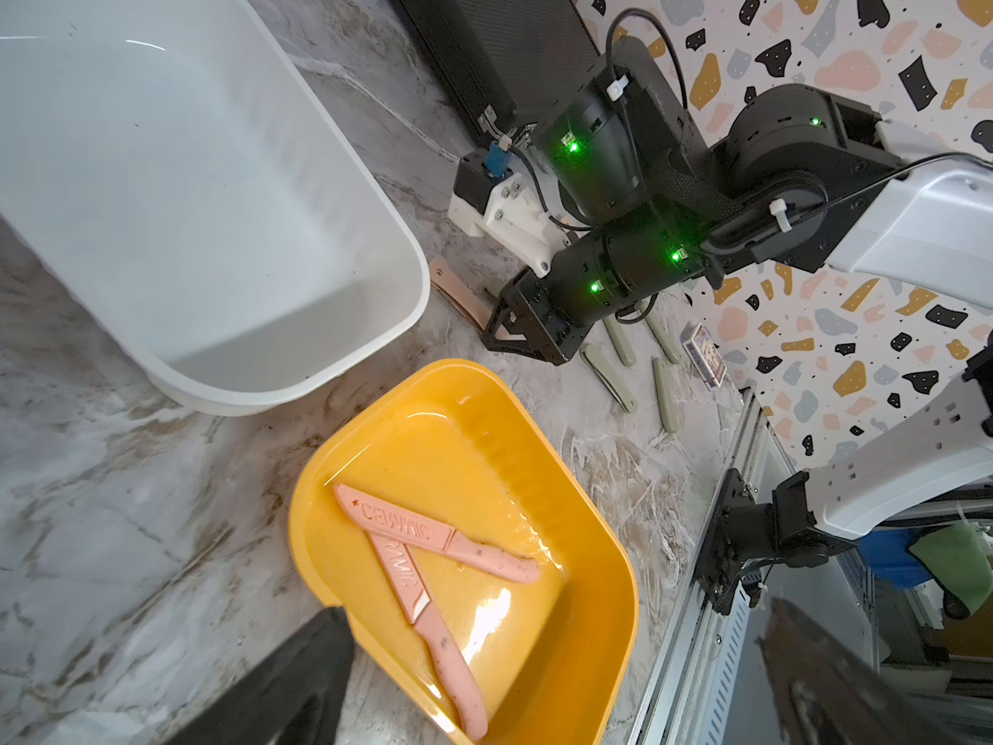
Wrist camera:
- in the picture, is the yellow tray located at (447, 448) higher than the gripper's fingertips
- yes
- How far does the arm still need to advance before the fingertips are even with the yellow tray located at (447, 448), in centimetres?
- ~20 centimetres
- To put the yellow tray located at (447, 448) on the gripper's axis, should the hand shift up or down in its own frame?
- down
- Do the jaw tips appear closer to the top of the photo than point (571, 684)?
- yes
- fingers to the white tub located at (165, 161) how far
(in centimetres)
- ~33 centimetres
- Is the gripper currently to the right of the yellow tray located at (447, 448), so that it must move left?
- yes
